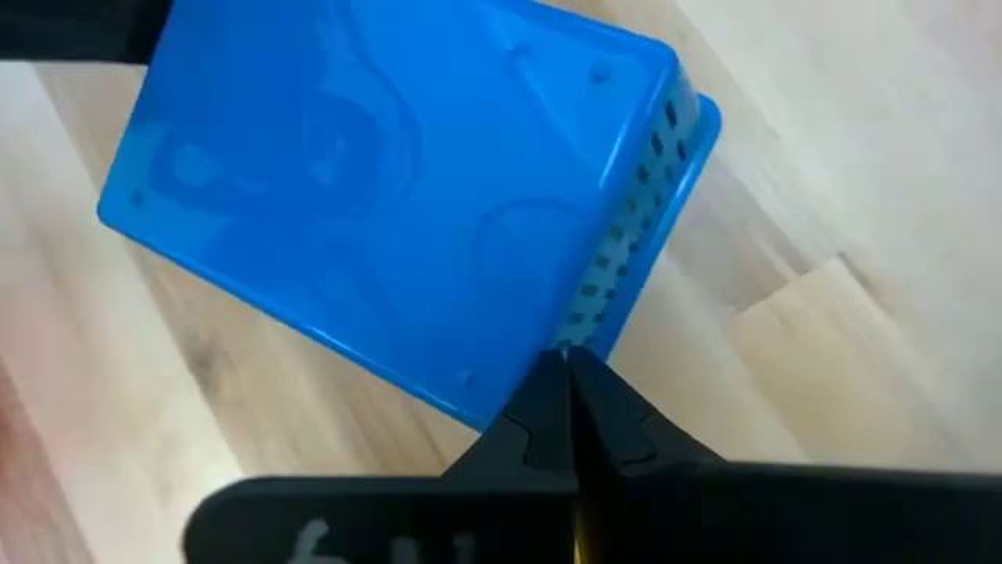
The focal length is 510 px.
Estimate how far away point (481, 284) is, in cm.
10.5
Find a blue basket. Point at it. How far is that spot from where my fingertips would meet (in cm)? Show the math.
Where the fingertips would meet: pixel (552, 371), depth ≈ 10.9 cm
Blue basket: pixel (412, 165), depth ≈ 10.8 cm
Forward = object depth - fingertip depth = 10.8 - 10.9 = -0.1 cm
Right of the fingertips ≈ -3.0 cm
Down from the fingertips ≈ -4.4 cm
Straight-line distance = sqrt(forward^2 + right^2 + down^2) = sqrt((-0.1)^2 + (-3.0)^2 + (-4.4)^2) = 5.3 cm
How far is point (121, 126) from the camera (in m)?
0.221
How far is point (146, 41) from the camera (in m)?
0.141
